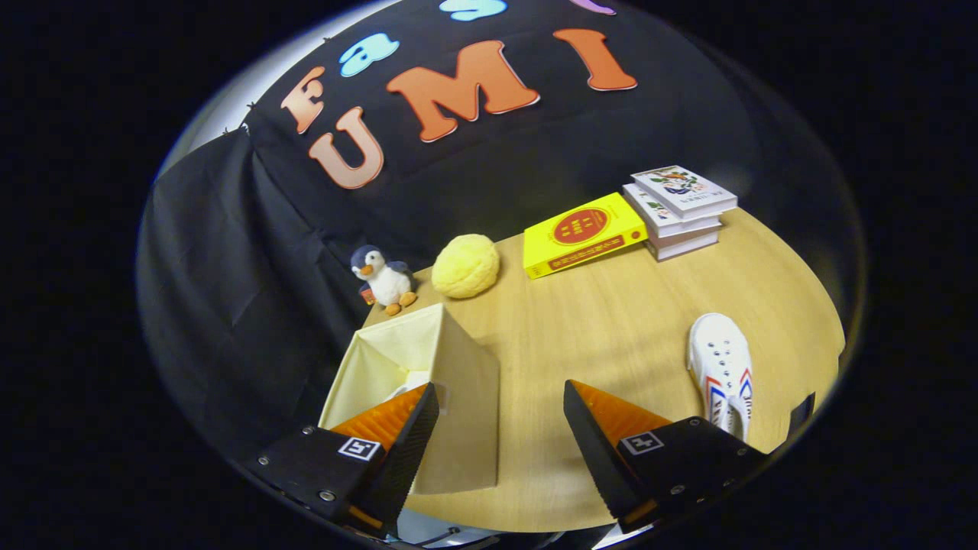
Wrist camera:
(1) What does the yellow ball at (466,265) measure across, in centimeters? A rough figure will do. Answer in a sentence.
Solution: The yellow ball at (466,265) is roughly 15 cm across.
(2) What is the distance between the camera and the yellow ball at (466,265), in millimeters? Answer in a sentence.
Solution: The depth of the yellow ball at (466,265) is 514 mm.
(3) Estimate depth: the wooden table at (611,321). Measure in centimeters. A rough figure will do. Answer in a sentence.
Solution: The z-distance from the camera to the wooden table at (611,321) is 36 cm.
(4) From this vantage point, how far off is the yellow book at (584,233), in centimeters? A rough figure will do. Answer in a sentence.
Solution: The yellow book at (584,233) has a depth from the camera of 48 cm.
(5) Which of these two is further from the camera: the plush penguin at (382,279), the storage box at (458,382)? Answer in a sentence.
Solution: From the camera's viewpoint, the farther of the plush penguin at (382,279) and the storage box at (458,382) is the plush penguin.
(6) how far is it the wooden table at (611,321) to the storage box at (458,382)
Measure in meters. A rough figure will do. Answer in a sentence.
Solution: distance from the wooden table at (611,321) to the storage box at (458,382) is roughly 0.25 m
